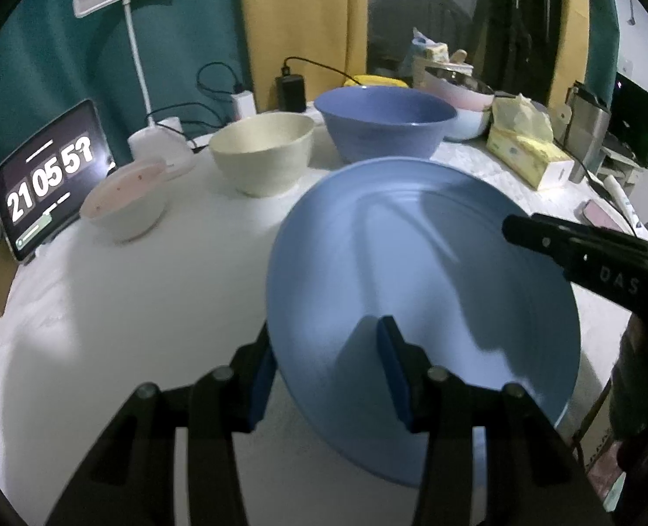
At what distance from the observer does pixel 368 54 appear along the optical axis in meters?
0.60

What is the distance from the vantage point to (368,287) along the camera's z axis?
142mm

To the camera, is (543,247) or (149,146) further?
(149,146)

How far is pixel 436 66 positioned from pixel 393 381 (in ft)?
1.73

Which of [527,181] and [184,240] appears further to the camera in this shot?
[527,181]

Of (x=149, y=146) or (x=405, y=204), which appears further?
(x=149, y=146)

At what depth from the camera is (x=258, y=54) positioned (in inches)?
13.01

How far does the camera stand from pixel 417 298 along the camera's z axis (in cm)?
14.4

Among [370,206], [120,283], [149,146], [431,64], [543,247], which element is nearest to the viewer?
[543,247]

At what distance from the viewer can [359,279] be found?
0.14 meters

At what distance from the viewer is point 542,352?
0.12m

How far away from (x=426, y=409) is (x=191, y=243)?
0.809 ft

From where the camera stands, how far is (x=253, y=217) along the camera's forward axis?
26.2 centimetres

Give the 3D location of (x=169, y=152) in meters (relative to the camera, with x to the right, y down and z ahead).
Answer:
(-0.240, -0.170, 0.341)

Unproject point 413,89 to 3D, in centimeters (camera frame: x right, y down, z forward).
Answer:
(12.0, -23.4, 29.2)

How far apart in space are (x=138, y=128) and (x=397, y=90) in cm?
42.7

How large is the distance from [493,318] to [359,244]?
9.8cm

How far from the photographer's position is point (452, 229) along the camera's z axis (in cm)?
16.7

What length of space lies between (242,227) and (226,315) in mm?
98

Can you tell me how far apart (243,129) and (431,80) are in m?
0.27

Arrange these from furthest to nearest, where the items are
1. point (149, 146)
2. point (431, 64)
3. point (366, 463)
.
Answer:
point (431, 64) → point (149, 146) → point (366, 463)

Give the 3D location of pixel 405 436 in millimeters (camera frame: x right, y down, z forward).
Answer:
(35, 77, 96)

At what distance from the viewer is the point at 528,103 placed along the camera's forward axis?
0.781 ft
